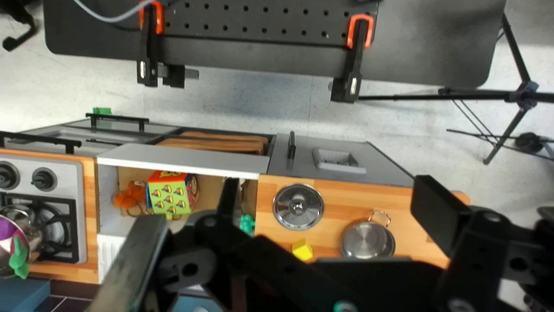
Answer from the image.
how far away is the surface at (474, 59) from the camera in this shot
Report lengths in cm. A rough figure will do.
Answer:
41
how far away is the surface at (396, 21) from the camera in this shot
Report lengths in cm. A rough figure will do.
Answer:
41
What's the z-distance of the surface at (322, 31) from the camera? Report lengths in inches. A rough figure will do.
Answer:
16
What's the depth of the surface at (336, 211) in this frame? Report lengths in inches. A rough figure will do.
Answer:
23
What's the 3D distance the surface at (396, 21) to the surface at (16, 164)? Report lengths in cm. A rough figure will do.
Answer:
71
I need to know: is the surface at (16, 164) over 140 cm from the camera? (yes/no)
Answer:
no
